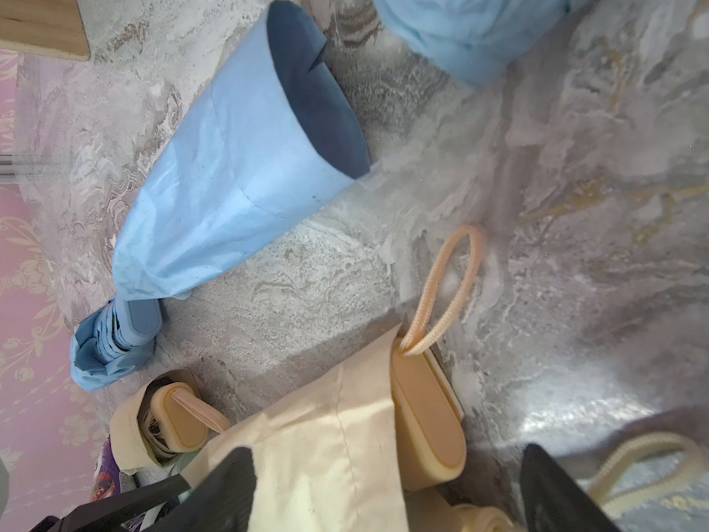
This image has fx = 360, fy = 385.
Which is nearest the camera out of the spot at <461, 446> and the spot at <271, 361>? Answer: The spot at <461, 446>
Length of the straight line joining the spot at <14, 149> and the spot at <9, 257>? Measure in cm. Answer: 18.8 cm
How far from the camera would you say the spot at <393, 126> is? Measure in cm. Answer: 14.5 cm
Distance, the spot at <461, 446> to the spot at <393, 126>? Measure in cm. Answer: 12.2 cm
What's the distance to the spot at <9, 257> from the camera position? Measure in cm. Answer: 71.0 cm
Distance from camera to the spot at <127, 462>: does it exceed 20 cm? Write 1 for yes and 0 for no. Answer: 1
